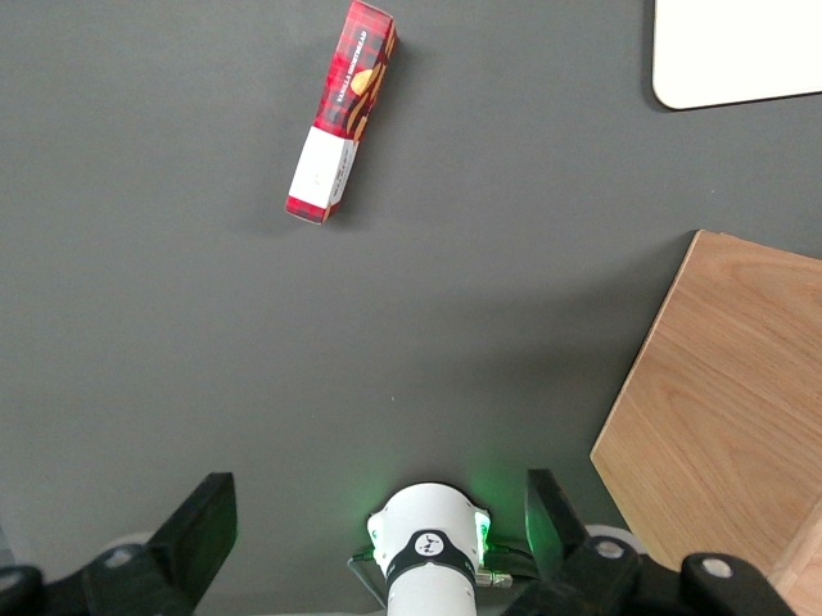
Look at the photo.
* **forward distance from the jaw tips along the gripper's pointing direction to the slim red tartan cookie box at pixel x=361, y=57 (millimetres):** 355
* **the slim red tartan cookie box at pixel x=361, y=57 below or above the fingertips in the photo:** above
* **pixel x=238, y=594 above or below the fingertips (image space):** below
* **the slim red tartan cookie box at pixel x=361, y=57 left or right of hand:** left
